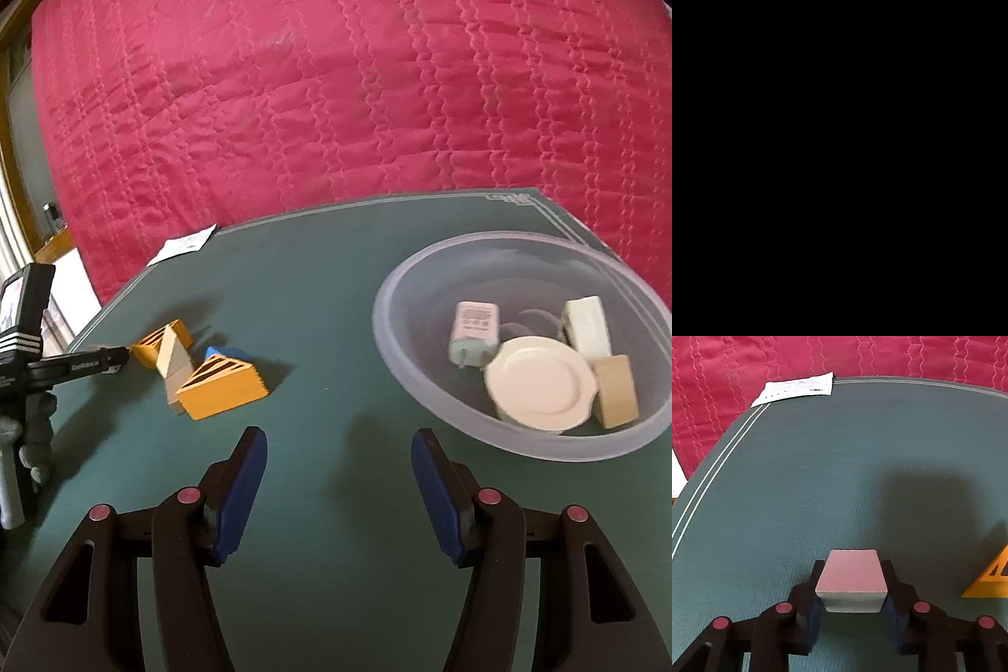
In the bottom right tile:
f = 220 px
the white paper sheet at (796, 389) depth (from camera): 35.2 cm
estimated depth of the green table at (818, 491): 18.0 cm
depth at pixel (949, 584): 11.5 cm
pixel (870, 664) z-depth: 9.1 cm
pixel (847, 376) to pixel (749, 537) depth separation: 23.7 cm
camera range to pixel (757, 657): 5.0 cm
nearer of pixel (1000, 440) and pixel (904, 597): pixel (904, 597)
